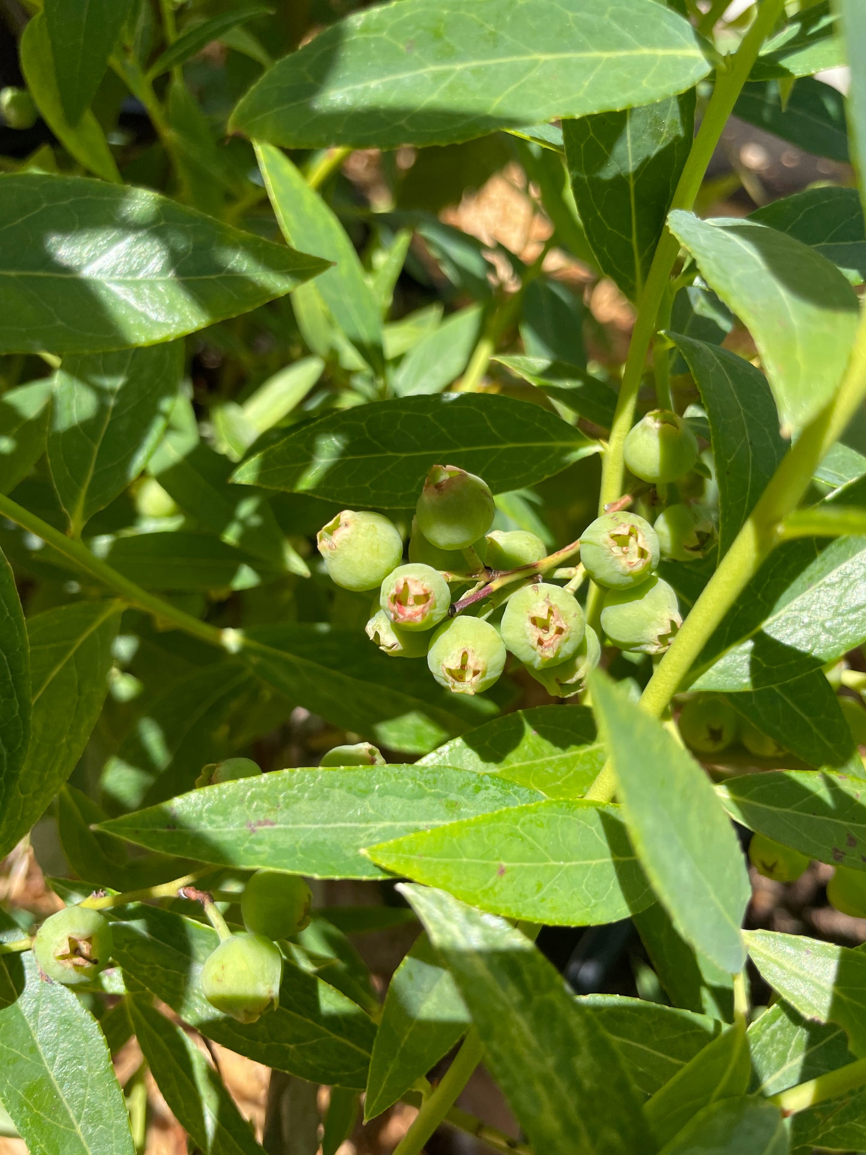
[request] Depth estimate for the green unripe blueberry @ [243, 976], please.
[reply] 18.4 cm or so.
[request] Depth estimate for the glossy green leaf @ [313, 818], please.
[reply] 18.0 cm or so.
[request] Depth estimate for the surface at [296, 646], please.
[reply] 24.2 cm or so.
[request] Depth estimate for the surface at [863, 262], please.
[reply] 21.2 cm or so.
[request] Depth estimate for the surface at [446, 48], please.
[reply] 17.4 cm or so.
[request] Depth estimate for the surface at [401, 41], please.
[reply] 17.3 cm or so.
